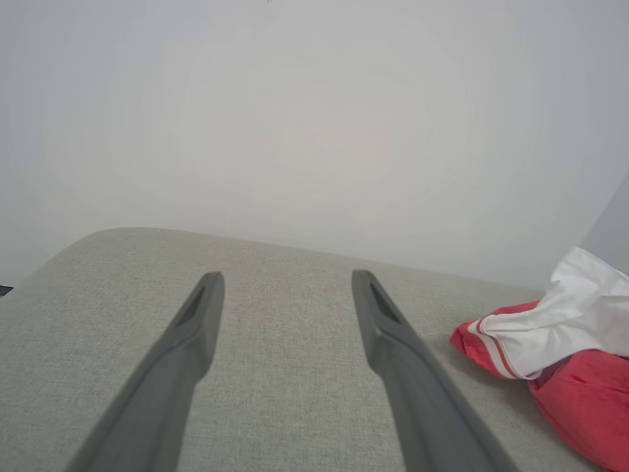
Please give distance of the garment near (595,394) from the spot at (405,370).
11.5 inches
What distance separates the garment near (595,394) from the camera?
10.2 inches
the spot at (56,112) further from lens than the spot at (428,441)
yes
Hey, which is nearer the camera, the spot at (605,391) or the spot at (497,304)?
the spot at (605,391)
